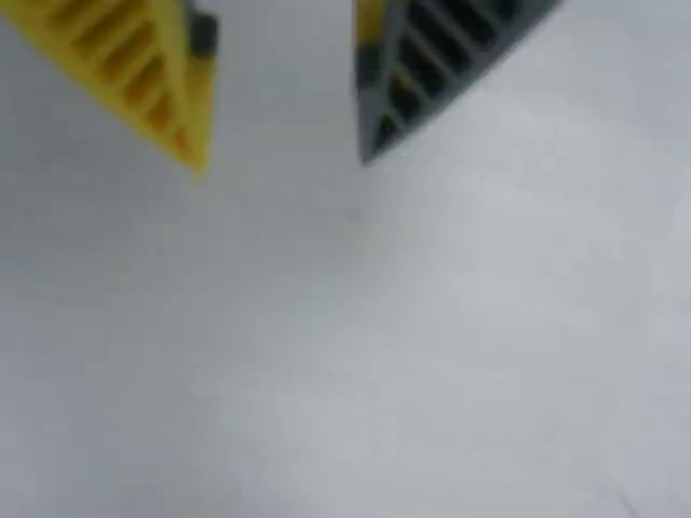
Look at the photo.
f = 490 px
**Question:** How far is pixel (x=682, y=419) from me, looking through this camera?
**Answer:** 16.4 centimetres

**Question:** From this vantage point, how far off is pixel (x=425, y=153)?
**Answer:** 17.9 centimetres

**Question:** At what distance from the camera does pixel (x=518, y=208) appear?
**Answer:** 17.6 centimetres

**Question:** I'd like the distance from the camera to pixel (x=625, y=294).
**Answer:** 17.1 centimetres

